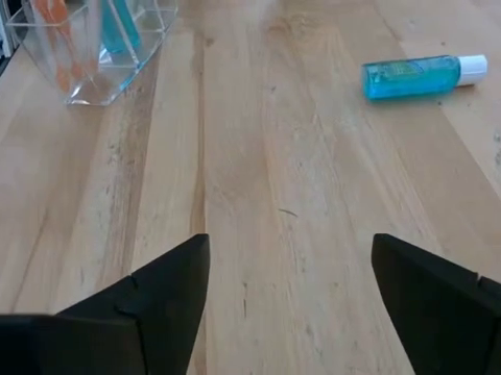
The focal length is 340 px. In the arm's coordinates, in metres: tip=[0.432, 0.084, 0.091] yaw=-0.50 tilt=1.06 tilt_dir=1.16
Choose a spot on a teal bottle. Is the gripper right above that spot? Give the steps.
Teal bottle: pixel (401, 78)
Going straight down, the gripper lands at: (306, 331)
Error right in the image ≈ 0.092 m
Error up in the image ≈ 0.179 m
Image right, in the arm's axes = (cos(yaw), sin(yaw)) = (cos(-0.50), sin(-0.50)) = (0.878, -0.479)
Image up, in the arm's axes = (-sin(yaw), cos(yaw)) = (0.479, 0.878)
Move = error right × image right + error up × image up = 0.092 × (0.878, -0.479) + 0.179 × (0.479, 0.878) = (0.167, 0.113) m
New position = tip + move = (0.432, 0.084) + (0.167, 0.113) = (0.599, 0.197) m
Distance to move = √(0.167² + 0.113²) = 0.202 m
Lined up (within 0.02 m)? 0.202 ≥ 0.02, so no
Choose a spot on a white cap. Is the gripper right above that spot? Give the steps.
White cap: pixel (473, 63)
Going straight down, the gripper lands at: (306, 331)
Error right in the image ≈ 0.148 m
Error up in the image ≈ 0.186 m
Image right, in the arm's axes = (cos(yaw), sin(yaw)) = (cos(-0.50), sin(-0.50)) = (0.878, -0.479)
Image up, in the arm's axes = (-sin(yaw), cos(yaw)) = (0.479, 0.878)
Move = error right × image right + error up × image up = 0.148 × (0.878, -0.479) + 0.186 × (0.479, 0.878) = (0.219, 0.092) m
New position = tip + move = (0.432, 0.084) + (0.219, 0.092) = (0.651, 0.176) m
Distance to move = √(0.219² + 0.092²) = 0.238 m
Lined up (within 0.02 m)? 0.238 ≥ 0.02, so no
